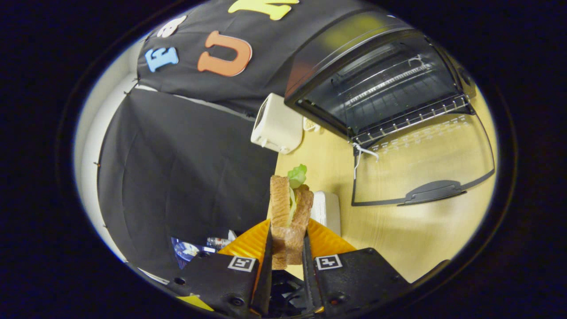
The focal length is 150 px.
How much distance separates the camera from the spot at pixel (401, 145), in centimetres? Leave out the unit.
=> 20.9
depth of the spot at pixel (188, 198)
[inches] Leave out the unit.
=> 27.1
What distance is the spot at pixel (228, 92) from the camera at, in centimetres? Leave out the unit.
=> 64.9
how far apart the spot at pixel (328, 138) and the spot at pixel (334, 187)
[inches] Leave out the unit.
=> 6.8
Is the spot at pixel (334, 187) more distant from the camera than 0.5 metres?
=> Nope.
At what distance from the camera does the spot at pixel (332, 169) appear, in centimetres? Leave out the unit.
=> 35.6
